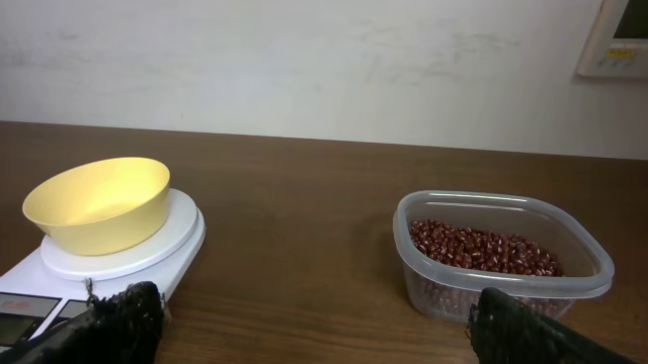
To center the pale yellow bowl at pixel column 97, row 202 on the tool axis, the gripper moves 0.243 meters left and 0.096 meters down.
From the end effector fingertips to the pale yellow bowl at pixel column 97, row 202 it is 0.353 meters.
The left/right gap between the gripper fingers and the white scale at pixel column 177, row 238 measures 0.142 meters left.
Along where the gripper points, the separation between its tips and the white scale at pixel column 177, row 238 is 0.196 meters.
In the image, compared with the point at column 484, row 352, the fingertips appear higher.
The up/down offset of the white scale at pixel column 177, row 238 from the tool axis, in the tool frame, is 0.113 meters down.
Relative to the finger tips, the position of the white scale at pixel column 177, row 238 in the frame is higher.
